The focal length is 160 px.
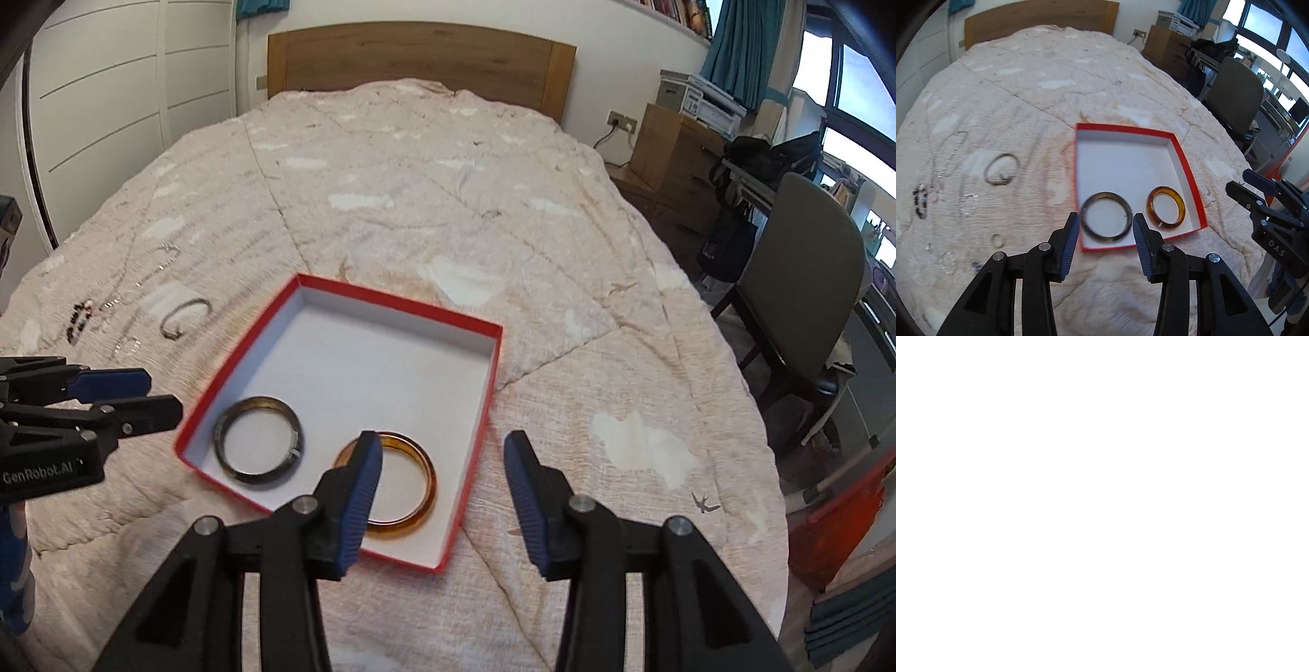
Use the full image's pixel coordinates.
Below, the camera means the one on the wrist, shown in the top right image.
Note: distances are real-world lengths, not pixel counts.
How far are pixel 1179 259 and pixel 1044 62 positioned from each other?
0.780 meters

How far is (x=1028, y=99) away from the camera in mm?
352

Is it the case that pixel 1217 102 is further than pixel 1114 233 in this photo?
Yes

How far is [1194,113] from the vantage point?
472 millimetres

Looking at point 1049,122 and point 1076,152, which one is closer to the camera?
point 1076,152

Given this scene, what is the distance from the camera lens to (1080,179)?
0.251 metres

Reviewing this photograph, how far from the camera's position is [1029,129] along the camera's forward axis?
0.288 metres

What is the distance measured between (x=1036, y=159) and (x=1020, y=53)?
856 millimetres

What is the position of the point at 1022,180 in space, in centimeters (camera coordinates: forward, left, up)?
(22.5, 13.1, -0.6)

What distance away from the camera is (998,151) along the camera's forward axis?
24.6 cm

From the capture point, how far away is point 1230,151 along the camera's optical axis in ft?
1.295

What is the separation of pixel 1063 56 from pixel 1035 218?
792mm

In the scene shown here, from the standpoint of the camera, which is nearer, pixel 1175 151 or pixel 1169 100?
pixel 1175 151

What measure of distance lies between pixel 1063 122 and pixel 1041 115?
5.9cm

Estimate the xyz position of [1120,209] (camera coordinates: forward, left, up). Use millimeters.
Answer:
(240, -22, -51)

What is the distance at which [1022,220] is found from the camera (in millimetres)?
193

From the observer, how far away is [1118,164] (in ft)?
0.932

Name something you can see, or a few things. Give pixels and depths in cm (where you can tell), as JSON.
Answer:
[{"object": "bed", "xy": [1056, 77], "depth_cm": 45.0}, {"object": "amber bangle", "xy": [1166, 208]}, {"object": "red box", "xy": [1186, 165], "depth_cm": 27.8}, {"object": "dark bangle", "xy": [1106, 218]}]
